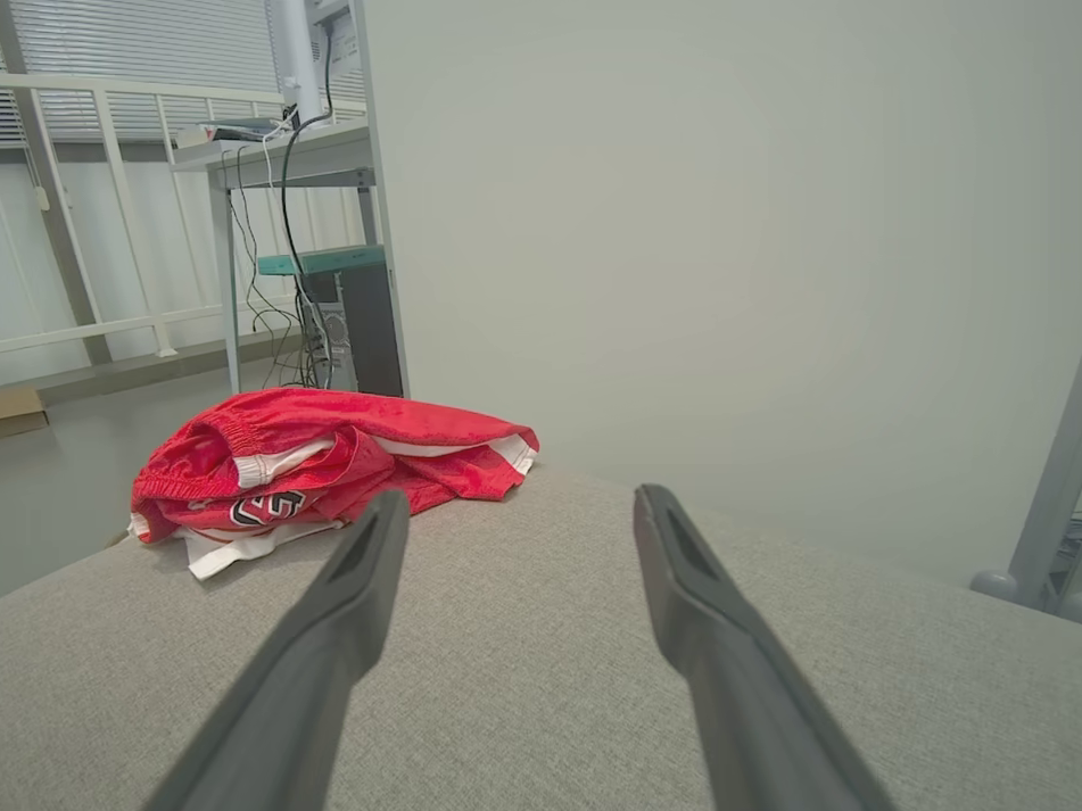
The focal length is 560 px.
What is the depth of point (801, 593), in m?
0.332
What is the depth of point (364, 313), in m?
1.442
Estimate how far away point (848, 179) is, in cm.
53.6
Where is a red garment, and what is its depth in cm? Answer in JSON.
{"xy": [282, 458], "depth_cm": 37.4}
